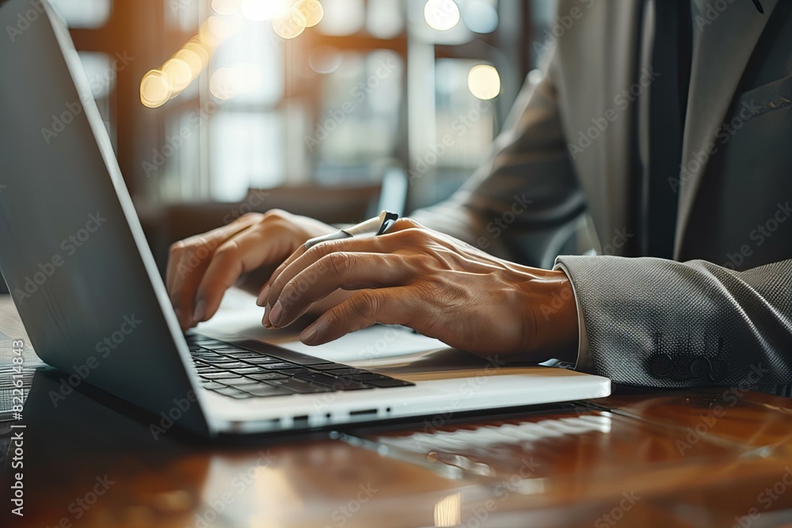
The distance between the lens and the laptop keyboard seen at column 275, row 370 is 564 mm.
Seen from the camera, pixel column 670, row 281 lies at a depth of 618 mm.
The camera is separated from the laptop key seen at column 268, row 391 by 515 mm.
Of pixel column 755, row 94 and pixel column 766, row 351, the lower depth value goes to pixel column 766, row 351.
